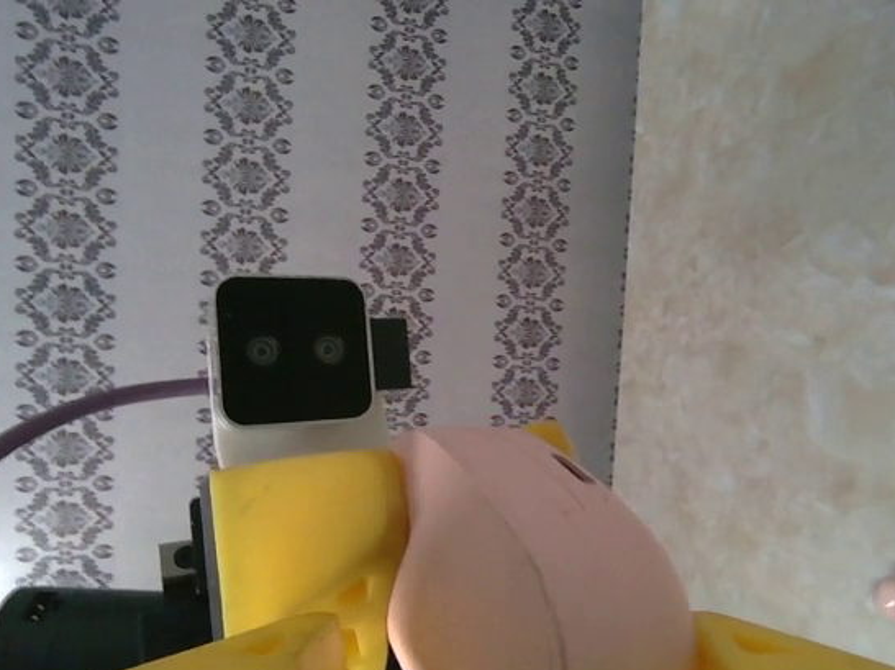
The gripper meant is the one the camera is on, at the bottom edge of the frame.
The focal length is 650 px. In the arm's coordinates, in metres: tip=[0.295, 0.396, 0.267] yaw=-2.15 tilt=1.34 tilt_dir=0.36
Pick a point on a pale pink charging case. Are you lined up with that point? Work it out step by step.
Pale pink charging case: at (530, 606)
Spot straight below the gripper: (509, 643)
Error right in the image: about 0.017 m
Error up in the image: about 0.007 m
Image right, in the arm's axes = (cos(yaw), sin(yaw)) = (cos(-2.15), sin(-2.15)) = (-0.547, -0.837)
Image up, in the arm's axes = (-sin(yaw), cos(yaw)) = (0.837, -0.547)
Move = error right * image right + error up * image up = 0.017 * (-0.547, -0.837) + 0.007 * (0.837, -0.547) = (-0.003, -0.018) m
Goal = tip + move = (0.295, 0.396) + (-0.003, -0.018) = (0.292, 0.378) m
Distance to move = sqrt((-0.003)^2 + (-0.018)^2) = 0.018 m
Lined up (within 0.02 m)? 0.018 < 0.02, so yes
